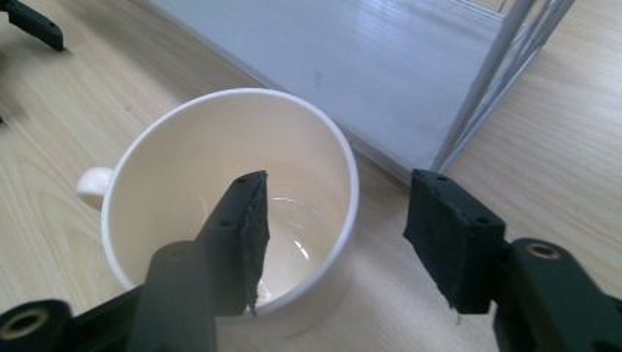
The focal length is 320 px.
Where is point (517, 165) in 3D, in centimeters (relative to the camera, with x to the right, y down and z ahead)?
(12.7, -0.7, 19.5)

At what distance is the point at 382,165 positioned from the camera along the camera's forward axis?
0.646 ft

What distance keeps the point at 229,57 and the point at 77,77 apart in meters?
0.134

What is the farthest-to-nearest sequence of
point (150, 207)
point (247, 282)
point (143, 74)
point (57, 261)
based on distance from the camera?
1. point (143, 74)
2. point (57, 261)
3. point (150, 207)
4. point (247, 282)

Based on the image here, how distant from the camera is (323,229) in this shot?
187 mm

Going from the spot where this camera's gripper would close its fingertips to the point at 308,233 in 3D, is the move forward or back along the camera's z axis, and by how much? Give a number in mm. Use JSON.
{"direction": "forward", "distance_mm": 74}

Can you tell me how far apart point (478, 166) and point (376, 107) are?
7.3 cm

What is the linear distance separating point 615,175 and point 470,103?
0.143 m

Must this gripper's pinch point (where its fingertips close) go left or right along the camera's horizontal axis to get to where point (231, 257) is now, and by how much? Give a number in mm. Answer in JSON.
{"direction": "left", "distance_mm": 26}

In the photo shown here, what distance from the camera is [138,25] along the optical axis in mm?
293

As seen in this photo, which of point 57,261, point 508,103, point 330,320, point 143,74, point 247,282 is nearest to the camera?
point 247,282

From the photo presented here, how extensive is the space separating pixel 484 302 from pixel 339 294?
86 millimetres

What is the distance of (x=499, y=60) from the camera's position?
3.91 inches

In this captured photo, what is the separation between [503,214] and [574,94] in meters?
0.110

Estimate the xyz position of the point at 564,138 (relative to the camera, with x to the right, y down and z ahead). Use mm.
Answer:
(161, -24, 201)

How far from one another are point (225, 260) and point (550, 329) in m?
0.061

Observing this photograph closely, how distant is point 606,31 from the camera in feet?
0.788

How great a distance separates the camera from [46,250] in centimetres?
19.6

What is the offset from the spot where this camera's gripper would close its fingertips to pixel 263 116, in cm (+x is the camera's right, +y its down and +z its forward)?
(-2.9, -3.2, 2.3)

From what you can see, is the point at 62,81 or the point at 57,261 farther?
the point at 62,81

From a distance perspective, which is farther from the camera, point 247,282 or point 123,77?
point 123,77

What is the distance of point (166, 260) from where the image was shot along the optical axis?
0.211 ft

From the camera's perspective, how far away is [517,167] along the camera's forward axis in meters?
0.194

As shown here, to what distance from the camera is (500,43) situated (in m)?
0.094

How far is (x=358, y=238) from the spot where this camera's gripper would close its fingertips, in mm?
78

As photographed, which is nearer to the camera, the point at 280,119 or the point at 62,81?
the point at 280,119

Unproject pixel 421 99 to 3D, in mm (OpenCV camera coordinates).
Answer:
(72, -49, 205)
